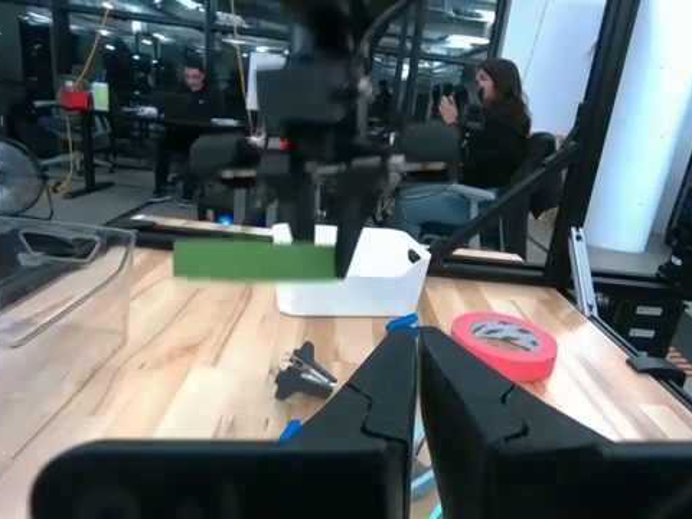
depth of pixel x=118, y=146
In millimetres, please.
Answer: About 4053 millimetres
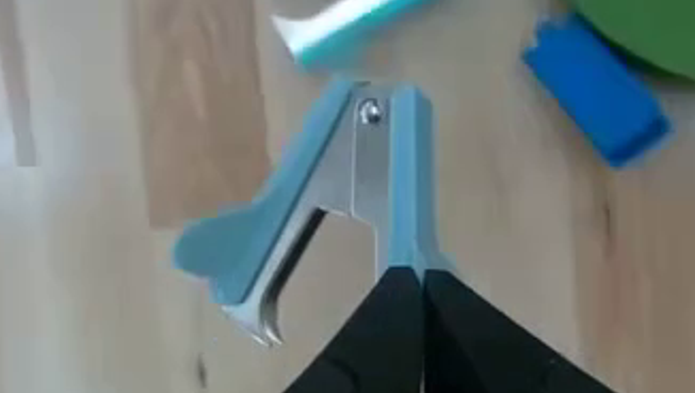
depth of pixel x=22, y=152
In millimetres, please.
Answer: About 246 millimetres
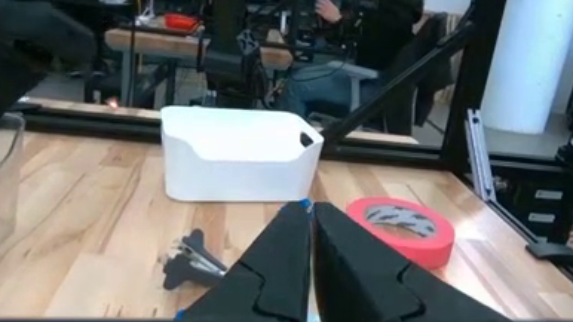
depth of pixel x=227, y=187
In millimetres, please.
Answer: About 572 millimetres
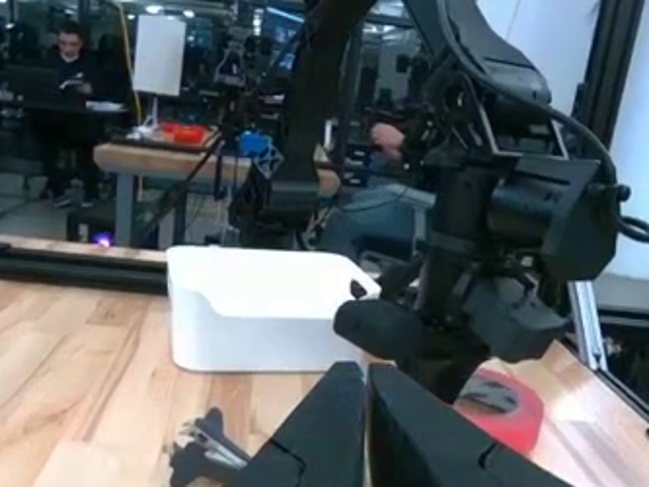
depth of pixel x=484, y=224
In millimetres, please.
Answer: About 447 millimetres
